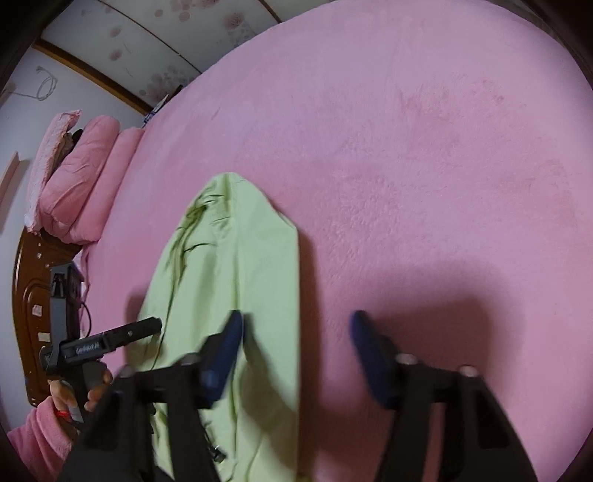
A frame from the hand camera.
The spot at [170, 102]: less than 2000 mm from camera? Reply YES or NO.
YES
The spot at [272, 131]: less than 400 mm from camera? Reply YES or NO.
YES
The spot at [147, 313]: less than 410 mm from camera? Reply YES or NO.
YES
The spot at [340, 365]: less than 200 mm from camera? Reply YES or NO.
YES
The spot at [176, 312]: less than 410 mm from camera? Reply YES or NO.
YES
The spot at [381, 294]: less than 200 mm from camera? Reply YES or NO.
YES
